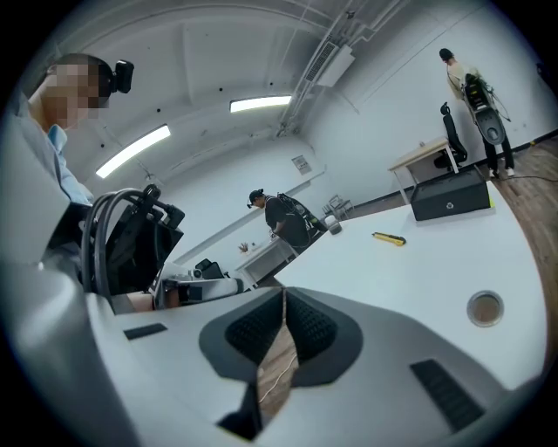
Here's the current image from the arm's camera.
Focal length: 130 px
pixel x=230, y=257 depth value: 2.68 metres
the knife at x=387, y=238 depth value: 0.38 metres
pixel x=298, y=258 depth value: 0.77 metres
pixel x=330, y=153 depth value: 3.34 metres
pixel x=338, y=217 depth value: 3.45 metres
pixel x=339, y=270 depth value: 0.43 metres
